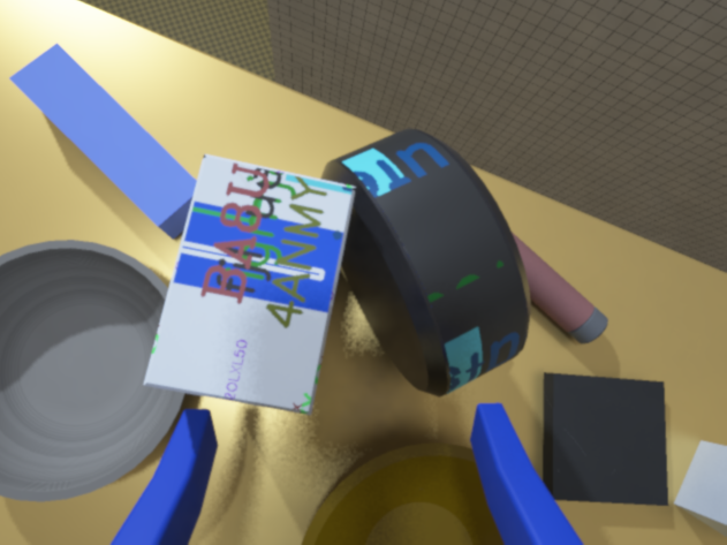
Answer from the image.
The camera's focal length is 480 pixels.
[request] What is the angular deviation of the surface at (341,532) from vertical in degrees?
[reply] 43 deg
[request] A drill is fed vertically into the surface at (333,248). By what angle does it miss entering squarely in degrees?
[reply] 1 deg
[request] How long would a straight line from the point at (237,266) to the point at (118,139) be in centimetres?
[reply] 10.7 cm
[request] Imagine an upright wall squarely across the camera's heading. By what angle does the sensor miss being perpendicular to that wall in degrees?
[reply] 12 deg
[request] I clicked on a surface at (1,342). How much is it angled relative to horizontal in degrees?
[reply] 38 deg
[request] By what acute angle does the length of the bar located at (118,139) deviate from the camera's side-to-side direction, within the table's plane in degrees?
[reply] 44 deg
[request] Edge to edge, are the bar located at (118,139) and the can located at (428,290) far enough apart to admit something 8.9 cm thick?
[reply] nope
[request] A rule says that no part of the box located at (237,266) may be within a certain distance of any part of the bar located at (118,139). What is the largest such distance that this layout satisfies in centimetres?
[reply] 2.1 cm
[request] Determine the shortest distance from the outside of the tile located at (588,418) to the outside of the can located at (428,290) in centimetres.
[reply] 4.1 cm
